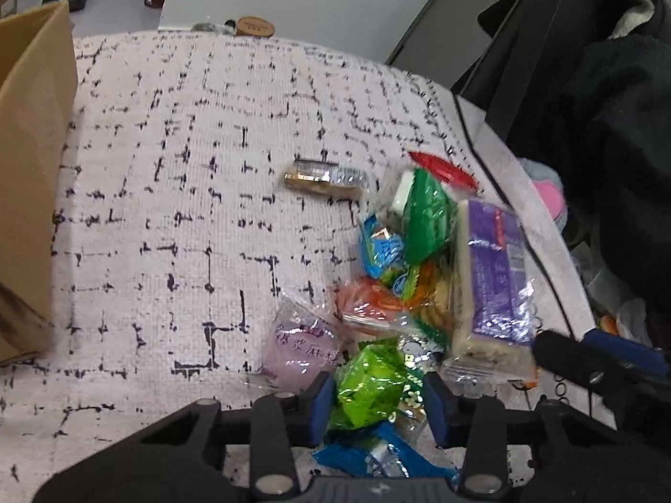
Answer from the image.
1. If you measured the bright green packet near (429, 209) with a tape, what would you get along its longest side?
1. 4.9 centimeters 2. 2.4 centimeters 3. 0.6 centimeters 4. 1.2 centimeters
1
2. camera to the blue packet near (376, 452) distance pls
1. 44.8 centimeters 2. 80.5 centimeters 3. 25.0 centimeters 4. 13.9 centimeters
4
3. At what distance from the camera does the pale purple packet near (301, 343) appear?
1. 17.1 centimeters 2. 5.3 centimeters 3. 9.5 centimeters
1
